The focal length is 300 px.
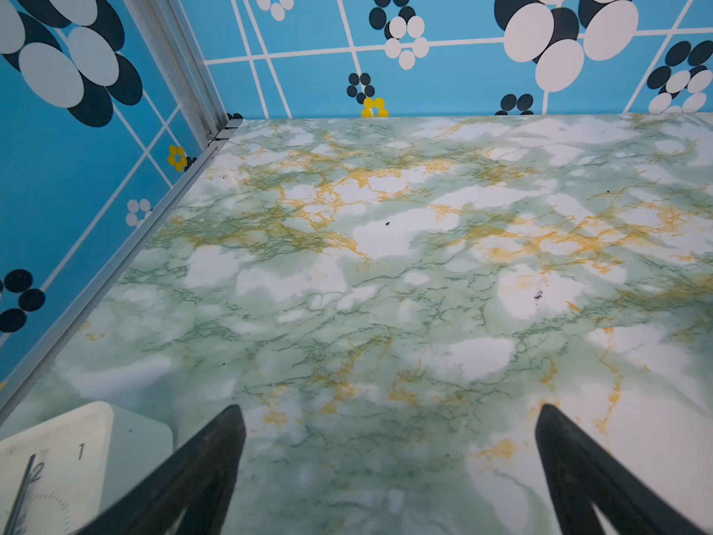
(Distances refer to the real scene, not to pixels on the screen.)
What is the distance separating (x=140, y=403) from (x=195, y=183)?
0.22 metres

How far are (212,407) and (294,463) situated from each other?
0.06 metres

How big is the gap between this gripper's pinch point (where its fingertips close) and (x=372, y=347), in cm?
9.7

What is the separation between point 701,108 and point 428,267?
454 millimetres

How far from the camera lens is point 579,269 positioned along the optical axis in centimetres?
20.3

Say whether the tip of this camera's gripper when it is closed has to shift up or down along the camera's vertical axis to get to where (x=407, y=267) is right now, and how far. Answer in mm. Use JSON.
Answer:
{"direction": "up", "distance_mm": 45}

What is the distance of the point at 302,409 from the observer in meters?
0.18

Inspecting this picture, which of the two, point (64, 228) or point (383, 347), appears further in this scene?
point (64, 228)

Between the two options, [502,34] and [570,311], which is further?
[502,34]

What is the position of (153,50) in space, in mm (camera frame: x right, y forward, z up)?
(-240, 368, 242)

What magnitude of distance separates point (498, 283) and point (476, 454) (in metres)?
0.10

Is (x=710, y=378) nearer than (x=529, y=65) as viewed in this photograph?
Yes

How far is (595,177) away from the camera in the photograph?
25.8 centimetres

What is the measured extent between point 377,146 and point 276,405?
26.8 cm

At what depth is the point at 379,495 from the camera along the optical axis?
14.9cm

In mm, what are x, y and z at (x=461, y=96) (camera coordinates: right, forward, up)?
(142, 378, 216)

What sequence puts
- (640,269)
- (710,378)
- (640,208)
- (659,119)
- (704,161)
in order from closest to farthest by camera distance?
(710,378) < (640,269) < (640,208) < (704,161) < (659,119)

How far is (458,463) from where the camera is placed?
0.495 ft

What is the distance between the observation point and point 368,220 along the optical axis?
264mm

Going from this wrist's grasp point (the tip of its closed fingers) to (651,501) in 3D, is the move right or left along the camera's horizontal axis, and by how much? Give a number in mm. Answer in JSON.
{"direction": "right", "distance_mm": 50}

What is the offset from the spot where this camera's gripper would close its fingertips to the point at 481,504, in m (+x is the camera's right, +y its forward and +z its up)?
(0.049, 0.043, -0.058)

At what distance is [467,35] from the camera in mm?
332

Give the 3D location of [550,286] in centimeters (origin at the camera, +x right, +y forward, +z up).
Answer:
(13.7, 19.9, -1.2)

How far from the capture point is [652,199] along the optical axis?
0.23 meters

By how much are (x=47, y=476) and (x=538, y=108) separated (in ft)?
1.70

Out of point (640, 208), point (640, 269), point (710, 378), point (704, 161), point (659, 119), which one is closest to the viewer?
point (710, 378)

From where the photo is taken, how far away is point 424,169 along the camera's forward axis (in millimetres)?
301
